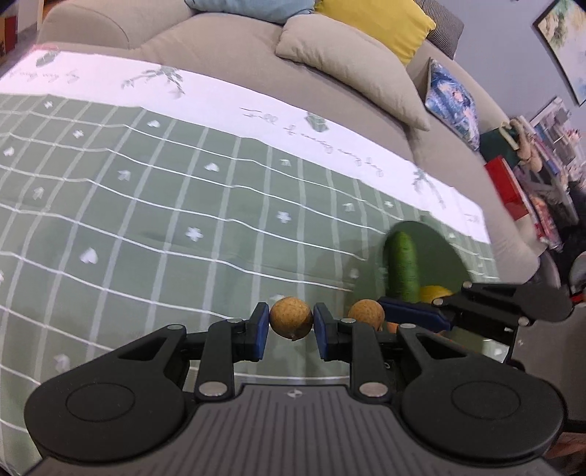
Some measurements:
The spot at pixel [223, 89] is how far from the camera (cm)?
~39.8 cm
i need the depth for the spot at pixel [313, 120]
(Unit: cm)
~46.1 cm
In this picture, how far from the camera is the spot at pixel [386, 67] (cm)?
~60.9 cm
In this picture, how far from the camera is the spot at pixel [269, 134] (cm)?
~38.5 cm
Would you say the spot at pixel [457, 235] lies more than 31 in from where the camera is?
no
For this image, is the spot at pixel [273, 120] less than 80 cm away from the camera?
yes
